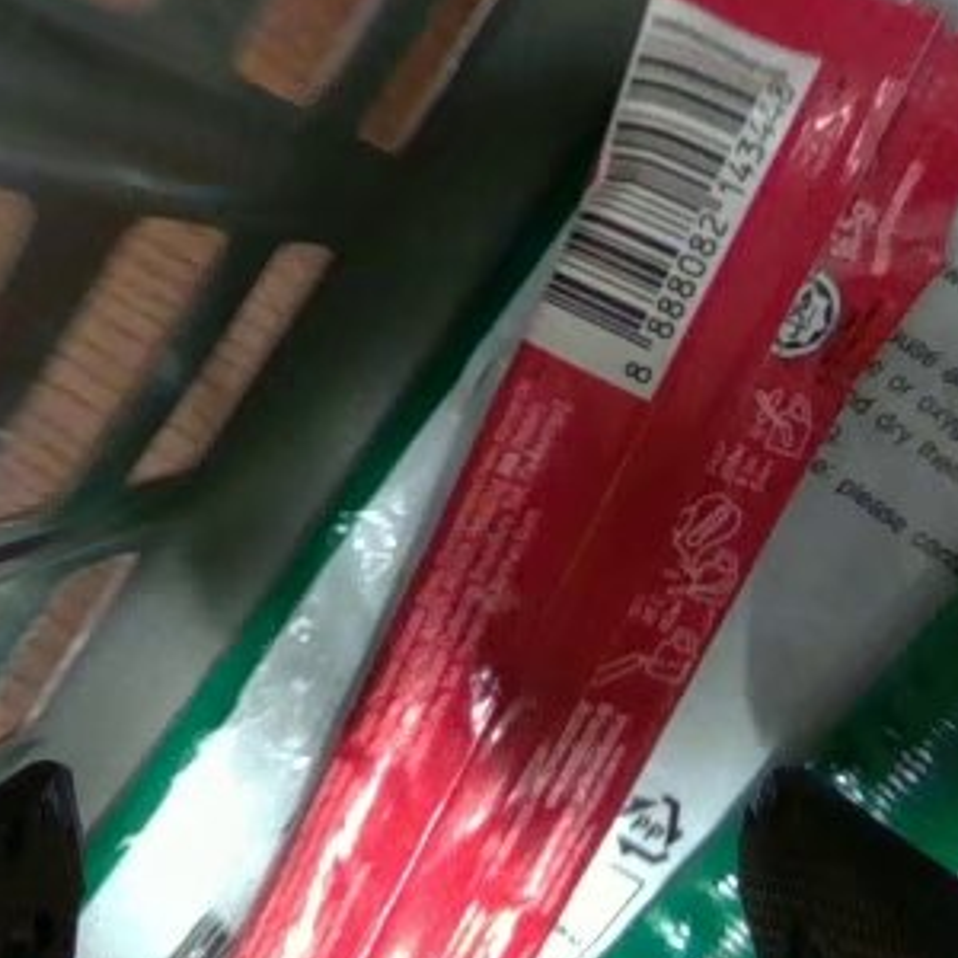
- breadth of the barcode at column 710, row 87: 12 mm.
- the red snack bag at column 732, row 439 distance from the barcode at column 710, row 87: 30 mm.
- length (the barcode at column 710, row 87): 31 mm.
